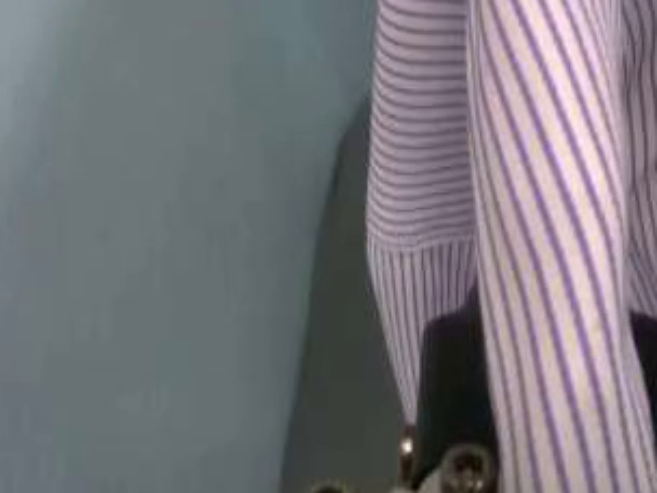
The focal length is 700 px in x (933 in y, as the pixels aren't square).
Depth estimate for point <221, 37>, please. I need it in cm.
Roughly 72.0 centimeters.
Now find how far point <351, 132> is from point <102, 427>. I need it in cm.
Roughly 48.3 centimeters.
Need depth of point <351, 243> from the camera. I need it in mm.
Roughly 827 millimeters.
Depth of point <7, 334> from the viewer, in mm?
Roughly 490 millimeters.
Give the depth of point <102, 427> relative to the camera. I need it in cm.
Roughly 54.4 centimeters.
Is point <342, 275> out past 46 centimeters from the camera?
Yep.
